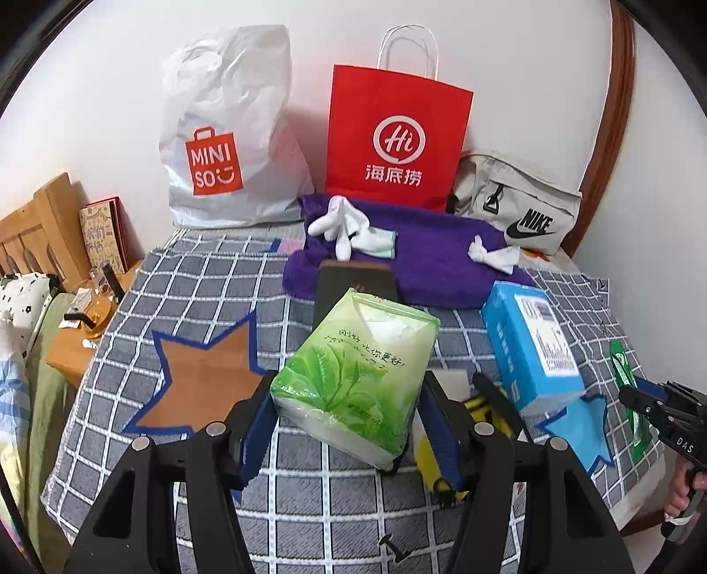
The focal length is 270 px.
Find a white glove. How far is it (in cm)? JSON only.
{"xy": [502, 260], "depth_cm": 38.8}
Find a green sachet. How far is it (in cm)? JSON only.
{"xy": [349, 387], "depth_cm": 9.7}
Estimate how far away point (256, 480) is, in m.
0.179
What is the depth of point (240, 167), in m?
0.317
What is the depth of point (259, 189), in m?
0.355
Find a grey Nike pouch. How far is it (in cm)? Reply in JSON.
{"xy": [531, 210], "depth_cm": 43.5}
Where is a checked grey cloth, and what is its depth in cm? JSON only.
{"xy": [317, 511], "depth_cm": 16.9}
